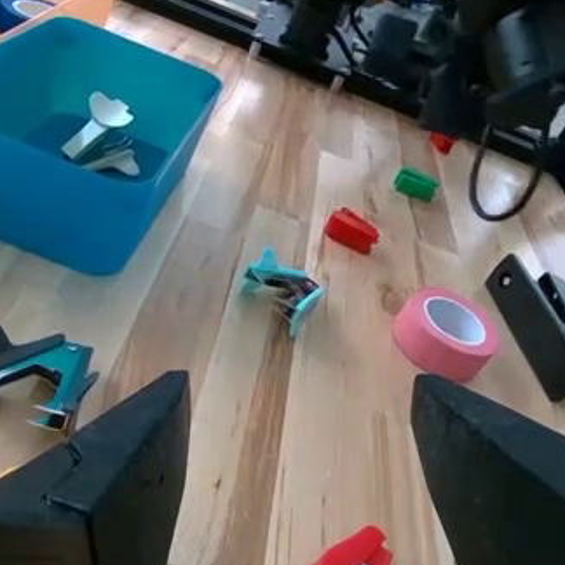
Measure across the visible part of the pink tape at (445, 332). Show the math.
Physical size ≈ 6.0 cm
Edges: (403, 307), (486, 362)
Size in pixels = √((486 − 403)² + (362 − 307)²) = 100 px
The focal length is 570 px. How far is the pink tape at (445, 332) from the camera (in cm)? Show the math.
Depth = focal length × physical size / size in pixels = 570 × 6.0 / 100 = 34.2 cm
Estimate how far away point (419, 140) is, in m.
0.66
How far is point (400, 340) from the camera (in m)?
0.36
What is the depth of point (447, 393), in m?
0.09
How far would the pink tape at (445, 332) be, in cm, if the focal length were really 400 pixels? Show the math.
Depth = focal length × physical size / size in pixels = 400 × 6.0 / 100 = 24.0 cm
